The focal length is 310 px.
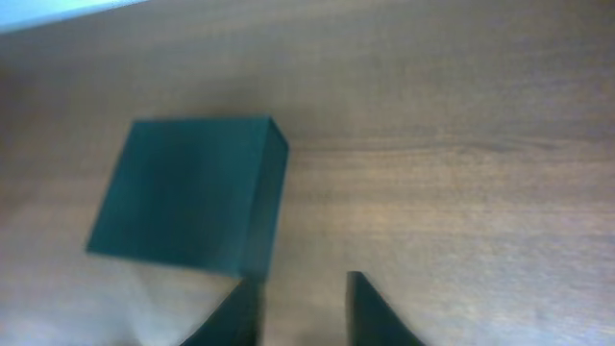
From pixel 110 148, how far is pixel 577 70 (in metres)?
0.693

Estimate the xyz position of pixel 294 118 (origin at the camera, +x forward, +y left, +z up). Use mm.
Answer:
(461, 15, 78)

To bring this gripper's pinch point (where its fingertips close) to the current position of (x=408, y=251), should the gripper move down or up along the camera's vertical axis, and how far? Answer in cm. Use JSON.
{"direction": "down", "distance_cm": 5.5}

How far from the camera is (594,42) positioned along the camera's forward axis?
1.278 ft

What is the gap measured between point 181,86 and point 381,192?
0.394 metres

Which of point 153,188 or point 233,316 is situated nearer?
point 233,316

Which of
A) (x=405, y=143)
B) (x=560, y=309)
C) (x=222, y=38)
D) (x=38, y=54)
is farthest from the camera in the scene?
(x=38, y=54)

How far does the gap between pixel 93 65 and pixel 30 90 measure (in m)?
0.160

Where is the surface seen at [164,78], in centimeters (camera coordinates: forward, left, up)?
(56.7, 25.6, 17.1)

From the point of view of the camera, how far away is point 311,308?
14.03 inches

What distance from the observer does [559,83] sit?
381mm

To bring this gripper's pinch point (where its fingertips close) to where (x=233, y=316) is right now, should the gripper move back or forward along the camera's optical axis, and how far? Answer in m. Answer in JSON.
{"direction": "back", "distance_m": 0.027}

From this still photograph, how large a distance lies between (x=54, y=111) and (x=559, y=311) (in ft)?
2.776

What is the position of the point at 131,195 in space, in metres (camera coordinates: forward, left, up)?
(0.376, 0.210, -0.029)

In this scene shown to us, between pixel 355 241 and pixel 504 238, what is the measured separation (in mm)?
160

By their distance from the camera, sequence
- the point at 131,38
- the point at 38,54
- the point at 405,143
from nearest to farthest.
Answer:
the point at 405,143, the point at 131,38, the point at 38,54

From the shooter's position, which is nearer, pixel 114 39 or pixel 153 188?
pixel 153 188

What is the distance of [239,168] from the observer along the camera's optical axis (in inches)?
13.86

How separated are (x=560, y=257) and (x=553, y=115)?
0.548 ft

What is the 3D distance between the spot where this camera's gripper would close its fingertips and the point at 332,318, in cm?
28.5

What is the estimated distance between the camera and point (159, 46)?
1.991 ft

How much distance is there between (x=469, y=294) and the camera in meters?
0.323

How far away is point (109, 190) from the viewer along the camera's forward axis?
38.8cm

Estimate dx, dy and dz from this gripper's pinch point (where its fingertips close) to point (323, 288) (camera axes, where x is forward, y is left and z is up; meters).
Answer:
(0.266, -0.022, -0.101)

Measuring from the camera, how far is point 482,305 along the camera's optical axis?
0.316m

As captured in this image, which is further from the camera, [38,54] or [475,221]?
[38,54]

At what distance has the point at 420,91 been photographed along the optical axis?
1.394ft
